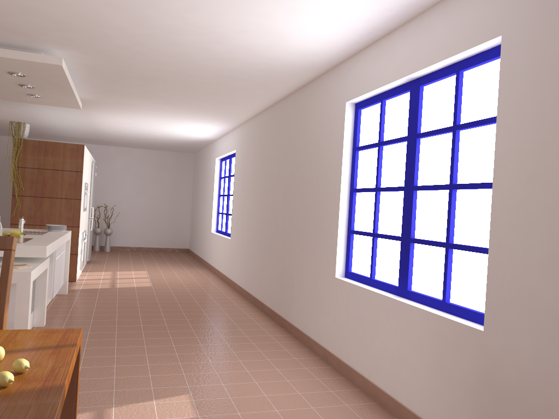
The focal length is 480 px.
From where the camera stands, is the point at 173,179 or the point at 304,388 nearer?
the point at 304,388

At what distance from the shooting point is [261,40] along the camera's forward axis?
365 cm

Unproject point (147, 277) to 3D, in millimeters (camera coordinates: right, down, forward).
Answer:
(-2146, 1102, 7849)

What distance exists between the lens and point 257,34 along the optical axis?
3.53 metres

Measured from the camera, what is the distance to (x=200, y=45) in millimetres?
3846

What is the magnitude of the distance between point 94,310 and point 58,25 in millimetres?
3051

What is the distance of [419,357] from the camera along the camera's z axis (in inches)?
111

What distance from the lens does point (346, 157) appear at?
3963mm

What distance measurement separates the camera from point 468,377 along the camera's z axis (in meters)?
2.42

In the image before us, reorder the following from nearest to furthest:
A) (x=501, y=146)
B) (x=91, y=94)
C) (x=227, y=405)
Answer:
(x=501, y=146) < (x=227, y=405) < (x=91, y=94)

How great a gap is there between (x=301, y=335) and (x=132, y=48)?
9.69 feet

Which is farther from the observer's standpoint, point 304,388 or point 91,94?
point 91,94

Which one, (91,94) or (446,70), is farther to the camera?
(91,94)

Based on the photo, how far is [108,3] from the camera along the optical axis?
10.2 feet

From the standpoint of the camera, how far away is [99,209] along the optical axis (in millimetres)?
11541

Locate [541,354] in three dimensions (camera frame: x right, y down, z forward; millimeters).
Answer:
(1090, 605, 2012)

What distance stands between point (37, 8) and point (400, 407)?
352 cm

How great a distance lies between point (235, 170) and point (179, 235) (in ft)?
16.3

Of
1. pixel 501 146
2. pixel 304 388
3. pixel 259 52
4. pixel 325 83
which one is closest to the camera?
pixel 501 146

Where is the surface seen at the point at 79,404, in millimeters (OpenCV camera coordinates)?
(-1191, 1165, 2890)

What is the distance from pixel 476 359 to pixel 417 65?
175cm

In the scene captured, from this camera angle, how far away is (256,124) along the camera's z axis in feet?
21.6

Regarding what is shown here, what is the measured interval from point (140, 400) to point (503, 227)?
2327 mm
